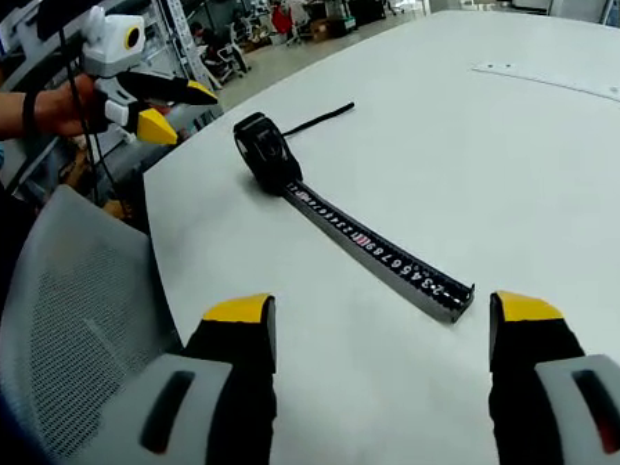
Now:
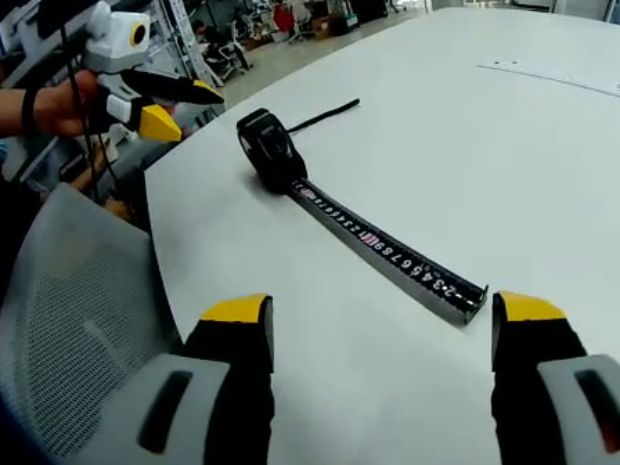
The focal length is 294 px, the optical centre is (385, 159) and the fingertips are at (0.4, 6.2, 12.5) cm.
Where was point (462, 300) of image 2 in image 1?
[450, 298]
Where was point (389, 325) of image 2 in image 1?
[380, 323]
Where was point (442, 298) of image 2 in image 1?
[430, 296]
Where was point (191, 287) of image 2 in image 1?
[189, 288]
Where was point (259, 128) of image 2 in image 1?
[255, 131]
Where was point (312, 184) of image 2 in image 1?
[306, 187]
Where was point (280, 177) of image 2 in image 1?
[275, 180]
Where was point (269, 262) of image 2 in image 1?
[266, 262]
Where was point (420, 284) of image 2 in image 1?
[409, 283]
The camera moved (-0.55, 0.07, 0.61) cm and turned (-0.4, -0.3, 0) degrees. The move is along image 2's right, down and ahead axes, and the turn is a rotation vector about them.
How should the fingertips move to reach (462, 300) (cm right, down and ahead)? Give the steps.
In image 1: (450, 298)
Lens distortion: too large to triangulate
Depth ~ 17.2 cm
Right of the camera ~ 5.1 cm
Down from the camera ~ 9.2 cm
From the fingertips = (right, down, depth) - fingertips = (5.1, 9.2, 17.2) - (0.4, 6.2, 12.5) = (4.7, 3.0, 4.7) cm
Between the fingers? no
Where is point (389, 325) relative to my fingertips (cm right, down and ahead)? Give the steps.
In image 1: (380, 323)
Lens distortion: too large to triangulate
Depth ~ 18.0 cm
Right of the camera ~ 0.3 cm
Down from the camera ~ 11.5 cm
From the fingertips = (right, down, depth) - fingertips = (0.3, 11.5, 18.0) - (0.4, 6.2, 12.5) = (-0.1, 5.3, 5.5) cm
Between the fingers? no
